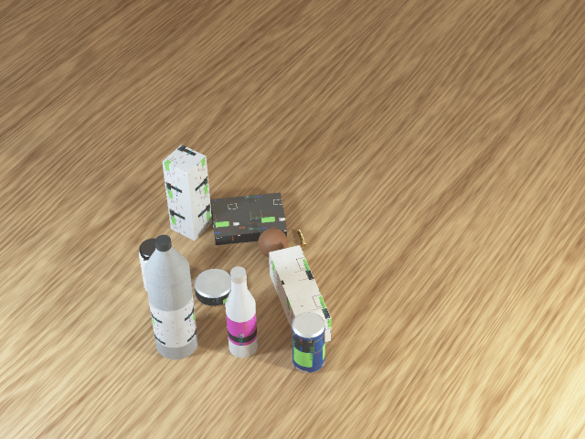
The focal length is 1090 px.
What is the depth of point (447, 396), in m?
2.185
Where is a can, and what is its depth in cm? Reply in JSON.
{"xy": [308, 342], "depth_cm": 215.5}
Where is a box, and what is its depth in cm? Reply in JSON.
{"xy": [297, 285], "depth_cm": 229.9}
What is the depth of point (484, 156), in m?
2.689
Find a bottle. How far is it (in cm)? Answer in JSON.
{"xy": [240, 316], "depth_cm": 216.6}
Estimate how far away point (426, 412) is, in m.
2.158
